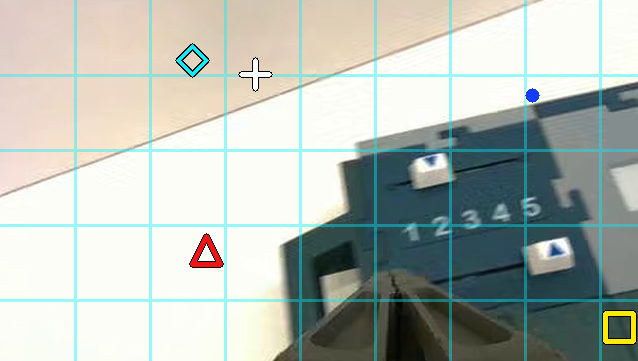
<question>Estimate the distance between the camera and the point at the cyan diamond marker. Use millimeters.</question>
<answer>368</answer>
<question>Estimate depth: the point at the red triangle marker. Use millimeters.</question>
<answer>358</answer>
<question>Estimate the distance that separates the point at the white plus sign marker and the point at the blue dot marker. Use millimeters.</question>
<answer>213</answer>
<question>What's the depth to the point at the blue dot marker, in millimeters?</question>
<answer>364</answer>
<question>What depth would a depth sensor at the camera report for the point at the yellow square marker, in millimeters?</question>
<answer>199</answer>
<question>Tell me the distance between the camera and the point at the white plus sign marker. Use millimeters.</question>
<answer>391</answer>
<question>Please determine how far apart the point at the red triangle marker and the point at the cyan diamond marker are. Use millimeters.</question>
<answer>138</answer>
